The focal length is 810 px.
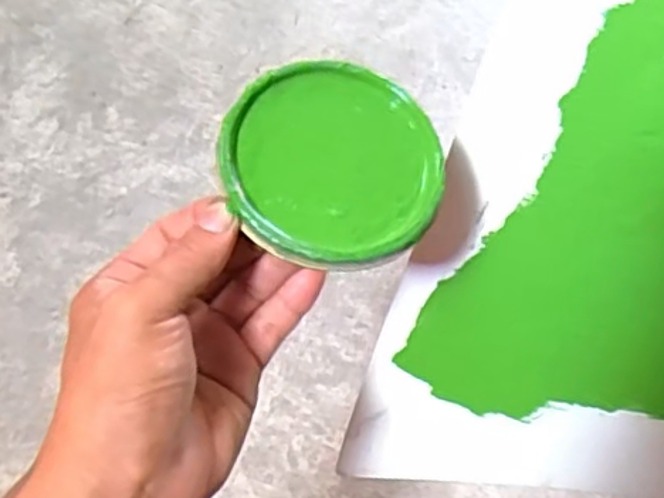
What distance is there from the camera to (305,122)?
0.347 m

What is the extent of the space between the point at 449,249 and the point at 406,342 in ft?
0.206

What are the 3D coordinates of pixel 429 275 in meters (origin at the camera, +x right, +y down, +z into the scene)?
(0.052, 0.014, 0.431)

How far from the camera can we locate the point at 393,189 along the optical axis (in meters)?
0.340

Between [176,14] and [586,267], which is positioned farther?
[176,14]

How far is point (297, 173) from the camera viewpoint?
338mm

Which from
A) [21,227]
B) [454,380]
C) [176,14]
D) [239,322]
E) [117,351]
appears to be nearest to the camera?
[117,351]

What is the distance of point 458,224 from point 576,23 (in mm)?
114

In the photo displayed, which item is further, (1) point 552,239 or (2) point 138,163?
(2) point 138,163

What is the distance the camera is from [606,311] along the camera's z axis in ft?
1.318

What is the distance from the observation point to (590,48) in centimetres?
36.0

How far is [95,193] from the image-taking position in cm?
73.6

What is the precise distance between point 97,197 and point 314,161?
44.1 centimetres

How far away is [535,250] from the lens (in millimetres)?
402

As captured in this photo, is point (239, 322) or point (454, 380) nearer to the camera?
point (239, 322)

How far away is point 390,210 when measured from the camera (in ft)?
1.102

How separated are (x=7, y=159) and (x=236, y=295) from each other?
0.490 metres

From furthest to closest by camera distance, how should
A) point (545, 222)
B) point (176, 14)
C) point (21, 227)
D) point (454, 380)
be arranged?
point (176, 14), point (21, 227), point (454, 380), point (545, 222)

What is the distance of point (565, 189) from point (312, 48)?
46.1cm

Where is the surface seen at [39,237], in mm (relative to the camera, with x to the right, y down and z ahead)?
(-257, -10, 722)

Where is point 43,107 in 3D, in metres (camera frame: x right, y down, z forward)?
(-0.273, -0.134, 0.778)

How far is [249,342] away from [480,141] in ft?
0.490

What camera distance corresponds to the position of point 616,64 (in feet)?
1.174
